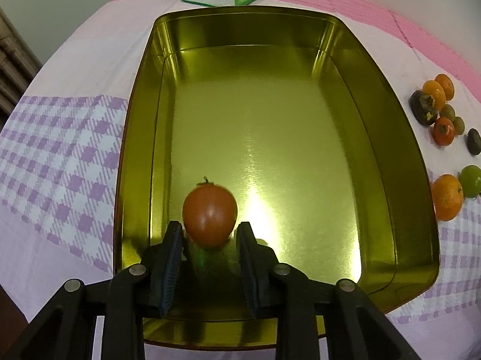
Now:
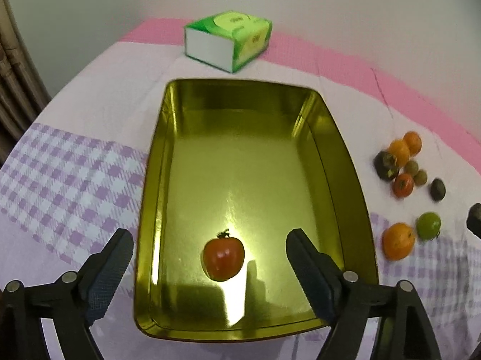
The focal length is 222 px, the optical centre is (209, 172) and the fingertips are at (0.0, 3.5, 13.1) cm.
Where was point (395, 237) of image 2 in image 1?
[444, 191]
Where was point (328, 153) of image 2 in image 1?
[361, 89]
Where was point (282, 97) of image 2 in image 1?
[296, 28]
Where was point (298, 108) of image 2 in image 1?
[317, 40]
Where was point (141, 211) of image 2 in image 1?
[122, 166]
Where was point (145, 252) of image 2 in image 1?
[136, 218]
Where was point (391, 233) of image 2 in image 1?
[439, 187]
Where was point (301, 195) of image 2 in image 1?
[330, 141]
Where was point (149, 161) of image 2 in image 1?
[132, 103]
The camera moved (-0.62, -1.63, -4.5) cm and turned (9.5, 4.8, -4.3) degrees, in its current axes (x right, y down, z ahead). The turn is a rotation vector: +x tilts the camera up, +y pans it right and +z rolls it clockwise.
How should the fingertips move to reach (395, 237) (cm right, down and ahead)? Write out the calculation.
In image 1: (444, 191)
Lens distortion: too large to triangulate
Estimated depth ≈ 15.7 cm
Right of the camera ≈ 18.6 cm
Down from the camera ≈ 6.5 cm
From the fingertips = (right, down, depth) − fingertips = (18.6, 6.5, 15.7) − (0.0, 3.5, 13.1) = (18.6, 3.0, 2.6) cm
Would the fingertips close on that exact spot? no
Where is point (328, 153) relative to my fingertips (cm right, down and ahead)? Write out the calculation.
In image 1: (361, 89)
Lens distortion: too large to triangulate
Estimated depth ≈ 21.2 cm
Right of the camera ≈ 12.7 cm
Down from the camera ≈ -2.0 cm
From the fingertips = (right, down, depth) − fingertips = (12.7, -2.0, 21.2) − (0.0, 3.5, 13.1) = (12.7, -5.5, 8.1) cm
Would the fingertips close on that exact spot? no
